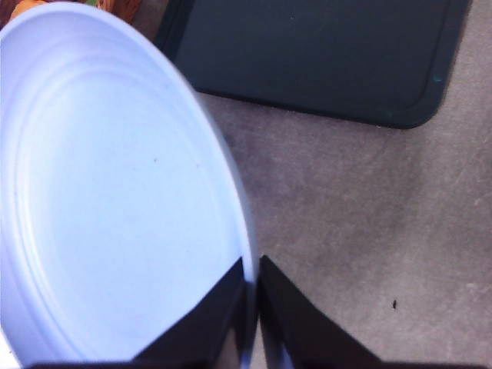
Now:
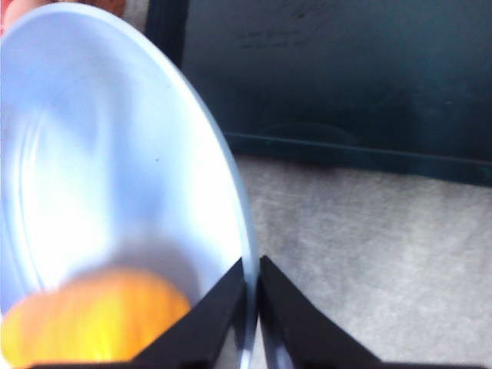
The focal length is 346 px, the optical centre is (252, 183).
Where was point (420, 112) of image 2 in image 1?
[358, 83]
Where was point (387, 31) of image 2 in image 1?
[345, 35]
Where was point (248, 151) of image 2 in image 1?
[239, 98]
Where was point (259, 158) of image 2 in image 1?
[248, 103]
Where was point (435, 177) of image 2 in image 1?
[362, 119]
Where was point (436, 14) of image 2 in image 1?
[373, 30]
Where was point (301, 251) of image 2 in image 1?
[270, 165]
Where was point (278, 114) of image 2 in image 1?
[268, 75]
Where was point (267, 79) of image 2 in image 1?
[263, 52]
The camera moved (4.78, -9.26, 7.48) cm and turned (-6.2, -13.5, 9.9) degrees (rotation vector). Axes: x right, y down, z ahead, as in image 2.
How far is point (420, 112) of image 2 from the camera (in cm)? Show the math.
In image 1: (358, 83)
Lens distortion: small
With the camera's turn undone = (358, 83) rotated by (6.2, 13.5, -9.9) degrees = (437, 0)
Parallax in y = 0 - 112 = -112 px
Pixels from centre = 0 - 183 = -183 px
Depth = (focal length * move down - pixels from centre * move ahead) / parallax = (346 * (-9.26) - (-183) * 7.48) / (-112) = (-3203.96 - (-1368.84)) / (-112) = -1835.12 / (-112) = 16.4 cm
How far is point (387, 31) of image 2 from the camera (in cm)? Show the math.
In image 1: (345, 35)
Lens distortion: small
With the camera's turn undone = (345, 35) rotated by (6.2, 13.5, -9.9) degrees = (413, -52)
Parallax in y = -52 - 31 = -83 px
Pixels from centre = -52 - 183 = -235 px
Depth = (focal length * move down - pixels from centre * move ahead) / parallax = (346 * (-9.26) - (-235) * 7.48) / (-83) = (-3203.96 - (-1757.8)) / (-83) = -1446.16 / (-83) = 17.4 cm
